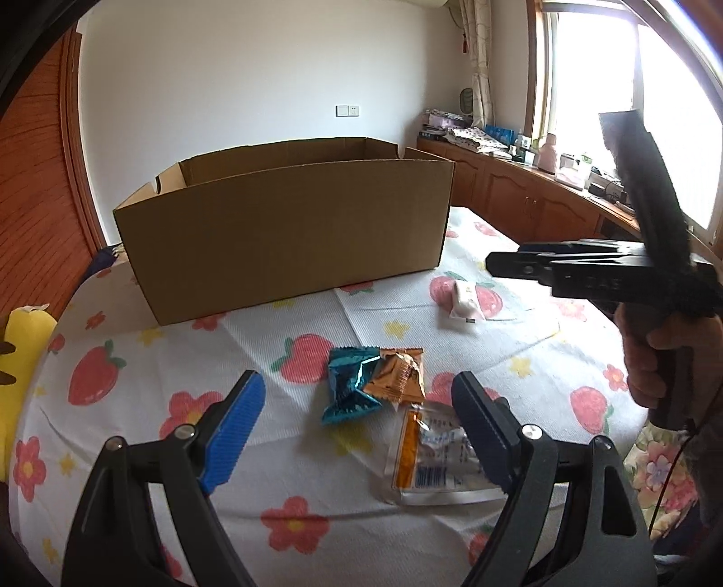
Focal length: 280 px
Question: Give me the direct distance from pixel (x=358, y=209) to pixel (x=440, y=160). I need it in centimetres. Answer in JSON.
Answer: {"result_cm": 9.1}

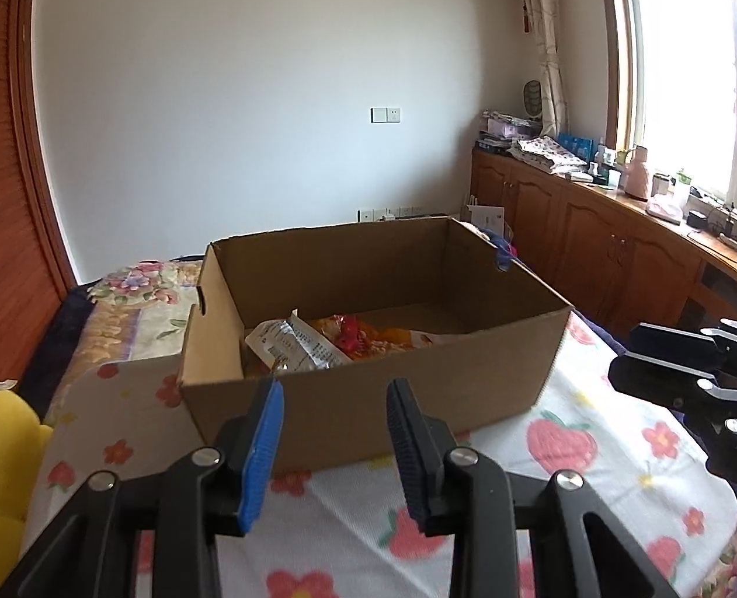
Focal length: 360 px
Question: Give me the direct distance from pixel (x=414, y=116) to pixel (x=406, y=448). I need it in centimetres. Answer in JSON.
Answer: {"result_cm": 206.5}

